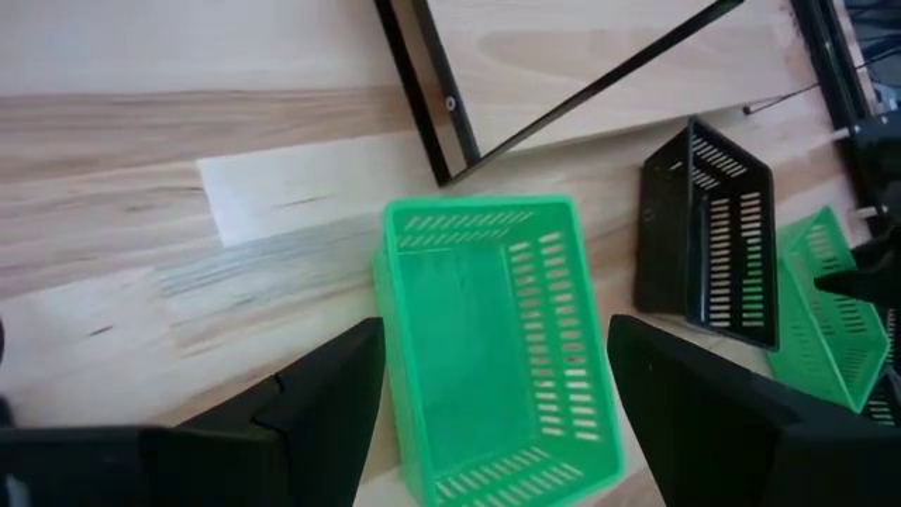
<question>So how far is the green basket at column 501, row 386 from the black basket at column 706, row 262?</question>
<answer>233 mm</answer>
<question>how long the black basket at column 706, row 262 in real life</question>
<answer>168 mm</answer>
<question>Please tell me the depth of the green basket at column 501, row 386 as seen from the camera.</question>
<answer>279 mm</answer>
